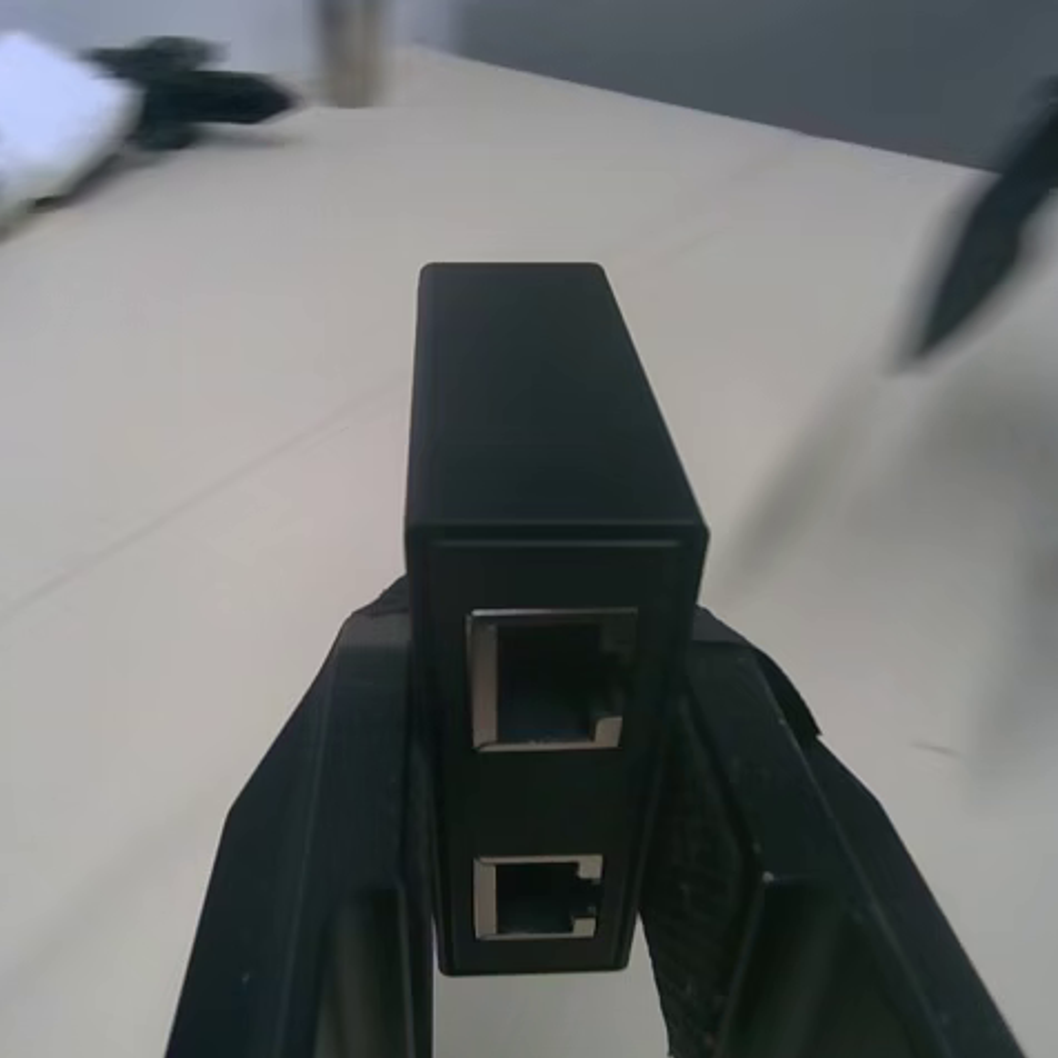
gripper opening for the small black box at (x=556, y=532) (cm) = 2
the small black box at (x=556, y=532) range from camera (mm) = 61
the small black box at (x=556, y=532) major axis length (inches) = 3
